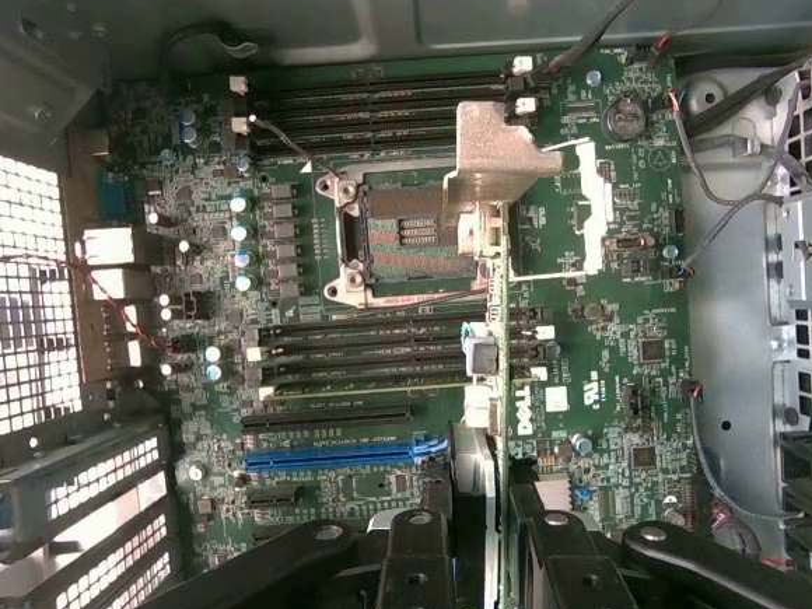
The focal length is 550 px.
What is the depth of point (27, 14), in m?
0.203
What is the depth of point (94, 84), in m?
0.244
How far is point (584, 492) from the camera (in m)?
0.298
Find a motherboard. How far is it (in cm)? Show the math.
Position in the image: (368, 298)
Endpoints: (150, 328), (682, 280)
Apparent size = √((682 - 150)² + (328 - 280)²) = 534 px
Actual size ≈ 28.6 cm
Distance = focal length × actual size / apparent size = 550 × 28.6 / 534 = 29.5 cm
